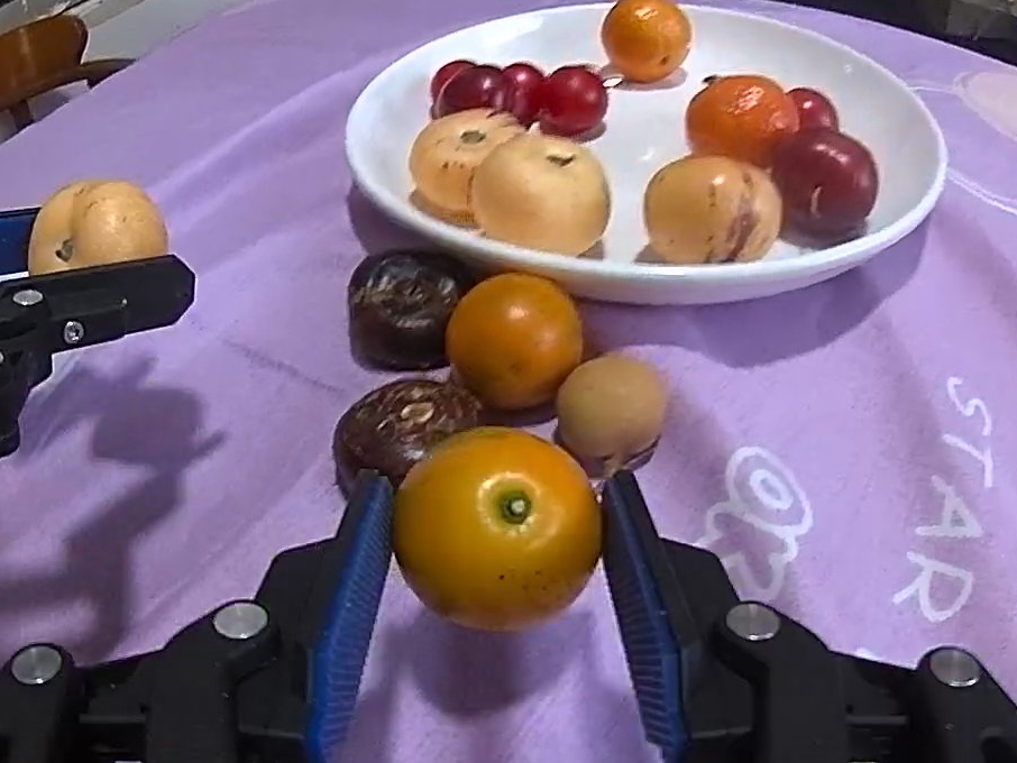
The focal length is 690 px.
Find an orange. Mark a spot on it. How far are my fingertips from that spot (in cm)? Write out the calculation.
Where the fingertips would meet: pixel (499, 510), depth ≈ 12.9 cm
Orange: pixel (497, 525), depth ≈ 10.4 cm
Ahead = object depth - fingertip depth = 10.4 - 12.9 = -2.5 cm
Right of the fingertips ≈ 0.0 cm
Down from the fingertips ≈ -0.5 cm
Straight-line distance = sqrt(ahead^2 + right^2 + down^2) = sqrt((-2.5)^2 + 0.0^2 + (-0.5)^2) = 2.5 cm
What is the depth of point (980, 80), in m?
0.365
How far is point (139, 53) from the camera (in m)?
1.269
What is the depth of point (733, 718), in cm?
6.1
